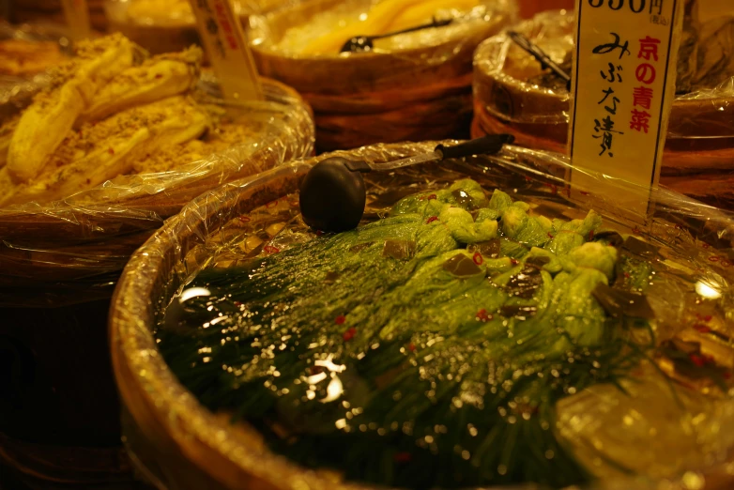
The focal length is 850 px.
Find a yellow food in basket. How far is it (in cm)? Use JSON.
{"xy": [64, 105], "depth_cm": 102.8}
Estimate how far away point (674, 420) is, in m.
0.63
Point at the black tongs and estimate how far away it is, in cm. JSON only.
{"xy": [348, 189], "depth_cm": 83.3}
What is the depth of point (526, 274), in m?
0.74
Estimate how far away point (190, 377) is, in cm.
67.6
